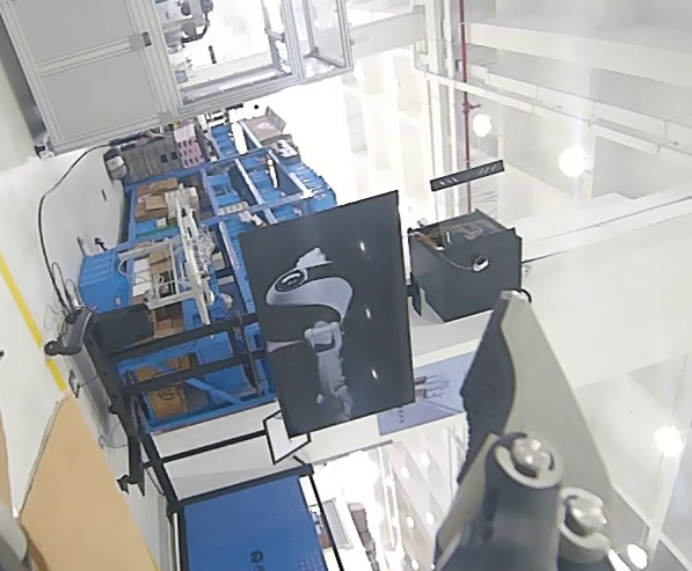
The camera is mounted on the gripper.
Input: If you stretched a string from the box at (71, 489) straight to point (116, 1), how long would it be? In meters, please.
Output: Roughly 3.19 m.
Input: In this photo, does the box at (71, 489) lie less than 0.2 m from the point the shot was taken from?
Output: No.
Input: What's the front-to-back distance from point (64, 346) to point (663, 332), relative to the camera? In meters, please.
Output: Roughly 2.60 m.
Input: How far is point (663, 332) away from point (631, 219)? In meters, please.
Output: Roughly 1.02 m.
